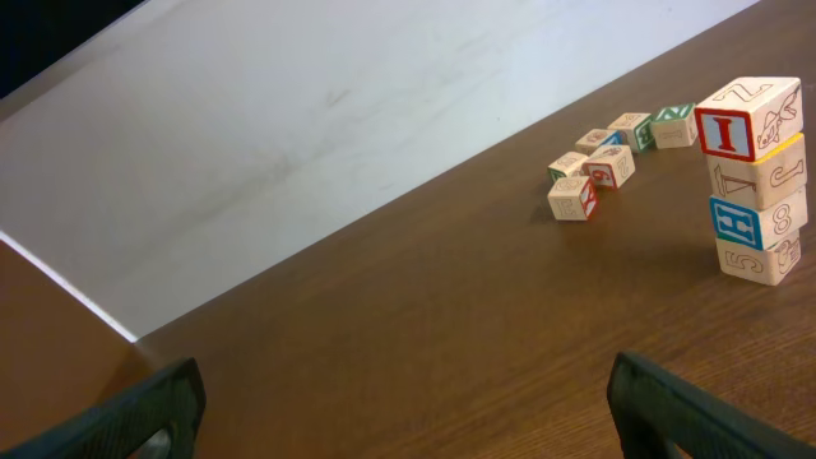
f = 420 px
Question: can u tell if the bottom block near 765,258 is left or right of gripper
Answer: Right, judging by the image.

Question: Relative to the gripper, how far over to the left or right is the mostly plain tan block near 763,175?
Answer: Looks like 18 centimetres right.

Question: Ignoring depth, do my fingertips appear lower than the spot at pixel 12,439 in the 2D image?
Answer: No.

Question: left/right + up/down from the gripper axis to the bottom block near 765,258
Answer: To line the gripper up with the bottom block near 765,258 in its own frame, it should move 21 centimetres right and 5 centimetres down.

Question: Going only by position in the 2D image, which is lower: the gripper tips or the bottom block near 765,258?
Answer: The gripper tips are lower in the 2D image.

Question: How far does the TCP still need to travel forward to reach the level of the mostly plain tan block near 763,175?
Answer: The mostly plain tan block near 763,175 is 13 centimetres ahead.

